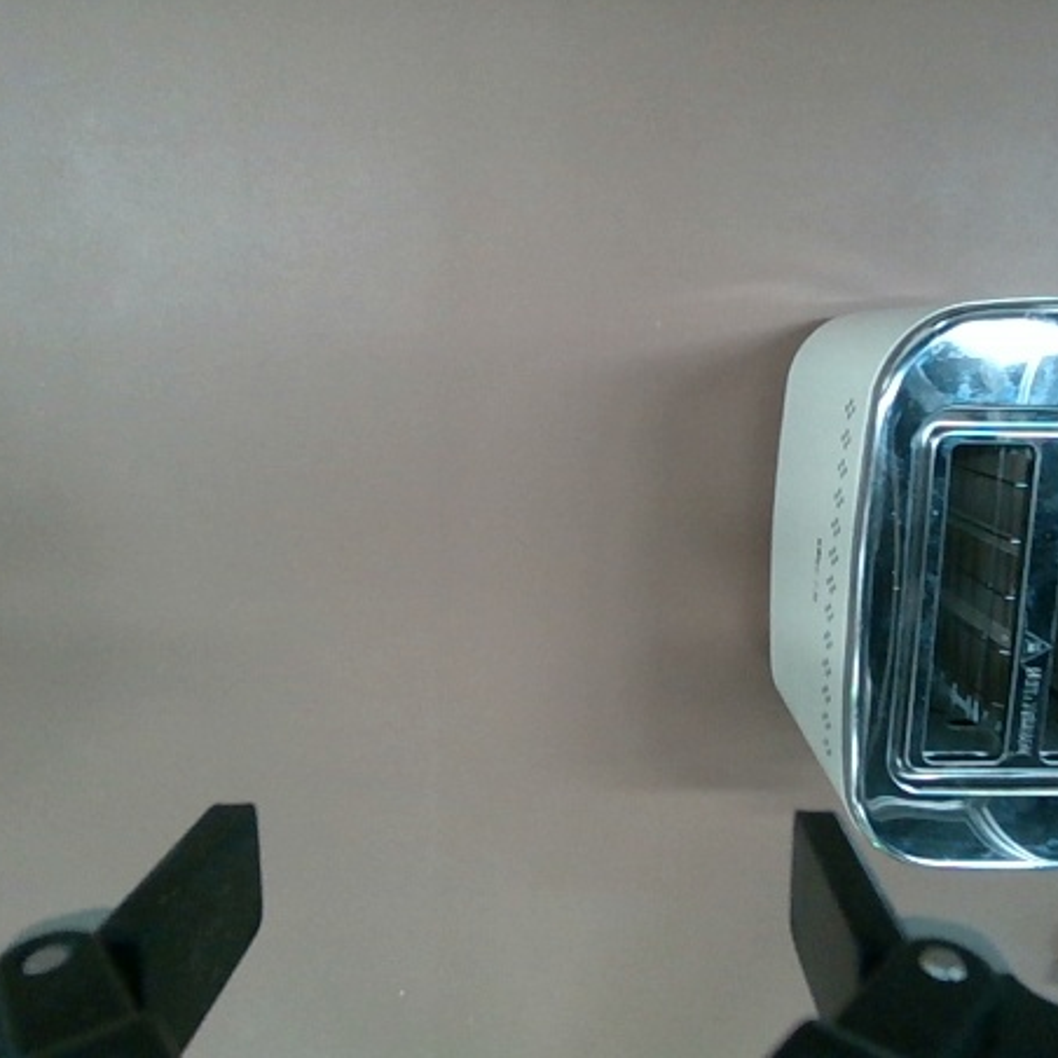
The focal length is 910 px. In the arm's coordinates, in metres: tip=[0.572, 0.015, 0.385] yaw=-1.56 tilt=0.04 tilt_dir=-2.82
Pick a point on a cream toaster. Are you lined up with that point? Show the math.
Cream toaster: at (1010, 579)
Spot straight below the gripper: (562, 502)
Error right in the image ~ 0.190 m
Error up in the image ~ -0.009 m
Image right, in the arm's axes = (cos(yaw), sin(yaw)) = (cos(-1.56), sin(-1.56)) = (0.011, -1.000)
Image up, in the arm's axes = (-sin(yaw), cos(yaw)) = (1.000, 0.011)
Move = error right * image right + error up * image up = 0.190 * (0.011, -1.000) + (-0.009) * (1.000, 0.011) = (-0.007, -0.190) m
Target = tip + move = (0.572, 0.015) + (-0.007, -0.190) = (0.565, -0.175) m
Distance to move = sqrt((-0.007)**2 + (-0.190)**2) = 0.190 m
Lined up (within 0.02 m)? 0.190 >= 0.02, so no
